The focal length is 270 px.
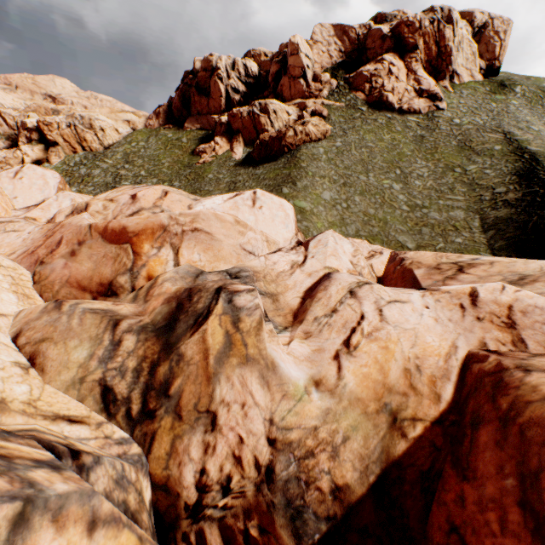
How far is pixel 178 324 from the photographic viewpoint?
668 cm

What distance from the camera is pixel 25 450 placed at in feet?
10.0

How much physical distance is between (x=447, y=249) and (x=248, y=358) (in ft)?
85.7

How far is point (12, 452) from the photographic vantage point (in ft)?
9.39

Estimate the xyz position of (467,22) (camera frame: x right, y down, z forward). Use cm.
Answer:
(3501, -4497, 4903)

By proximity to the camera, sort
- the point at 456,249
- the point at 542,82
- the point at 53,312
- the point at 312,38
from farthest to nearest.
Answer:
the point at 542,82 → the point at 312,38 → the point at 456,249 → the point at 53,312

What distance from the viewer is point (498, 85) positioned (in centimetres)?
4828

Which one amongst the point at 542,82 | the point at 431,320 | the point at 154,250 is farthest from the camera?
the point at 542,82

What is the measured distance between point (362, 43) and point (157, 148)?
134 feet

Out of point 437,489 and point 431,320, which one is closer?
point 437,489

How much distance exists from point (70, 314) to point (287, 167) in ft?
103

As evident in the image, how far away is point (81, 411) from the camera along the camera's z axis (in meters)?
5.79

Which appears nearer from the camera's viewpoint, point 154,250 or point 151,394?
point 151,394

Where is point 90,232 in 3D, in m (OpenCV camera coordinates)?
(-6.34, -1.38, 9.51)

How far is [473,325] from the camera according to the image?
7406 millimetres

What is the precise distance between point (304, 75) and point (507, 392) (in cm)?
5458

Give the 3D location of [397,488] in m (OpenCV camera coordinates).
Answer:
(2.46, 4.25, 5.37)

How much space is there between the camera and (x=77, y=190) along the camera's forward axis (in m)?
40.2

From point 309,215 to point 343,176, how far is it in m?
8.80

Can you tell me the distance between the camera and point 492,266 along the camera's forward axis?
34.2 feet

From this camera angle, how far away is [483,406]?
528 cm

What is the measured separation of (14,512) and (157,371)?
4.34 meters

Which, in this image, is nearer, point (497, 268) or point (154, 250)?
point (154, 250)
